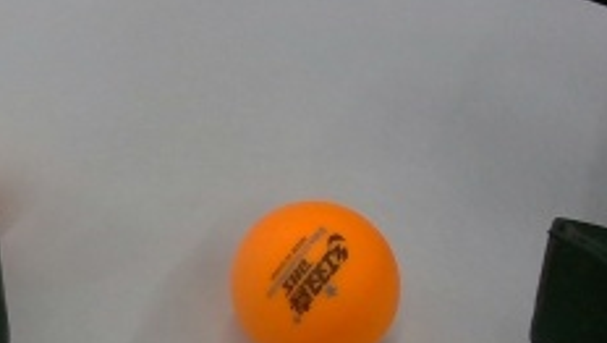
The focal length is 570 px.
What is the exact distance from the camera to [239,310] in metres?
0.128

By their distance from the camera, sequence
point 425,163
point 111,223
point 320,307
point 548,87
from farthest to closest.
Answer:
point 548,87
point 425,163
point 111,223
point 320,307

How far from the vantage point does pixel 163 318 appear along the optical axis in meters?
0.142

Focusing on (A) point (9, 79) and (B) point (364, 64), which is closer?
(A) point (9, 79)

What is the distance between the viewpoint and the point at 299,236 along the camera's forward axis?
124mm

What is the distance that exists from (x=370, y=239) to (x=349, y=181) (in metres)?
0.074

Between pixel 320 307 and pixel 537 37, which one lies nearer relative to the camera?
pixel 320 307

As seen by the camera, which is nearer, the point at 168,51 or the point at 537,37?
the point at 168,51

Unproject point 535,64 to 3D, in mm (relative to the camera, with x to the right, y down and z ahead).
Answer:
(110, -52, 301)

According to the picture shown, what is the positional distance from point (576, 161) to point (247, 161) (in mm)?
137

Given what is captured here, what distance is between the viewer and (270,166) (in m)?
0.196

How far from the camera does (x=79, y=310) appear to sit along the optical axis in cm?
13.7

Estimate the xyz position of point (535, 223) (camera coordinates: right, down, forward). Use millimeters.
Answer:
(79, 18, 210)

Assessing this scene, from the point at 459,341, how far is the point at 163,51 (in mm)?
156

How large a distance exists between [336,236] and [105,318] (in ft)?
0.207

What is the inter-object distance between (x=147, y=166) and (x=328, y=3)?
6.15 inches

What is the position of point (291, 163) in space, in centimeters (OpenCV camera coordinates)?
(-0.5, -0.3, 20.0)

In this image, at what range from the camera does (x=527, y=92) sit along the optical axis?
27.7cm

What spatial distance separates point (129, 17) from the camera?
0.805ft

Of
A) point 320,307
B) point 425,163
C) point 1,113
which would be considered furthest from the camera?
point 425,163

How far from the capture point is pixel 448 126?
0.241 meters

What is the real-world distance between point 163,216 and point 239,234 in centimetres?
2.4

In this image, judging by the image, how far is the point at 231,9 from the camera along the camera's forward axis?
271 mm
